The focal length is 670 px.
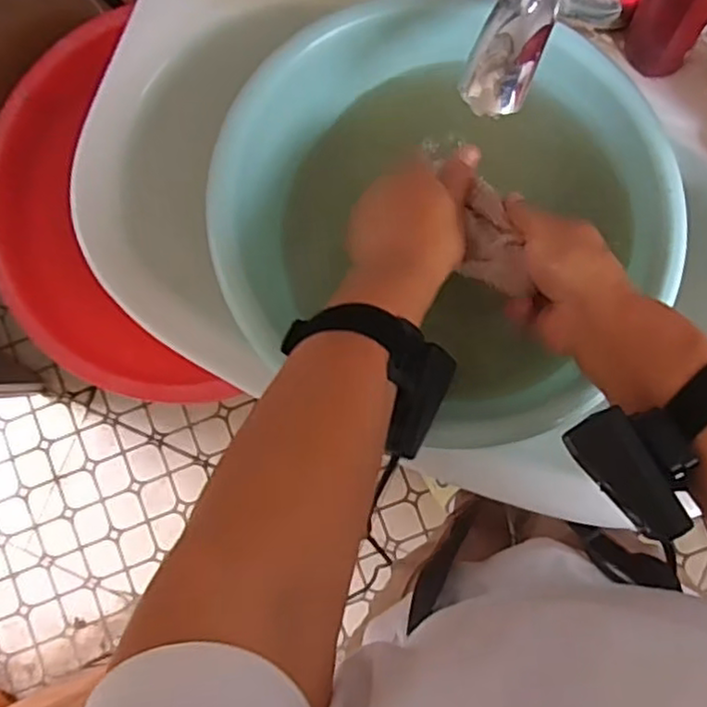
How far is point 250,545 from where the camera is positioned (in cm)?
26.1

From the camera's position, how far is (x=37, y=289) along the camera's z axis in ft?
2.986

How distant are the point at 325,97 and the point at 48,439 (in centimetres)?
114.0

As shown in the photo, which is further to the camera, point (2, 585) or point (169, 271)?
point (2, 585)

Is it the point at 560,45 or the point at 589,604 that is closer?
the point at 589,604

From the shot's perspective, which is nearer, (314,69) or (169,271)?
(314,69)

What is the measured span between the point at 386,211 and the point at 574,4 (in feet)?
0.670

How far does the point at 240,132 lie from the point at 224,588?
304mm

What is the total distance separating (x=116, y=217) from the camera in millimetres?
540

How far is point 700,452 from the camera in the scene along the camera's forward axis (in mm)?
312

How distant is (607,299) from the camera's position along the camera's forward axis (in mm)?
355

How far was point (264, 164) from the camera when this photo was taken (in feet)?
1.524

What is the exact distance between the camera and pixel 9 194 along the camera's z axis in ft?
2.941

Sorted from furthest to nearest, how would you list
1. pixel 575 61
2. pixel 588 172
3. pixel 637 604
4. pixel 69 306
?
pixel 69 306, pixel 588 172, pixel 575 61, pixel 637 604

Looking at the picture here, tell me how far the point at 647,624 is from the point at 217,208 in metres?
0.343

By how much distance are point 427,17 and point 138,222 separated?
26.8 cm

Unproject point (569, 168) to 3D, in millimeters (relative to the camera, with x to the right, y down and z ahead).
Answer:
(178, -152, 527)

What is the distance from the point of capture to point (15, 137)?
0.891 meters

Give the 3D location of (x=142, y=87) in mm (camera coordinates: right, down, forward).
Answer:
(-157, -203, 533)

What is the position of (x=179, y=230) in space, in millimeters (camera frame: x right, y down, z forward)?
(-135, -99, 559)

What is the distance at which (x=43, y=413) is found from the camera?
1.427 meters

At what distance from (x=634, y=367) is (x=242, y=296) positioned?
0.247 m

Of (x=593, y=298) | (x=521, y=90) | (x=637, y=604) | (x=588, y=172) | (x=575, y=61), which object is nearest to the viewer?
(x=637, y=604)
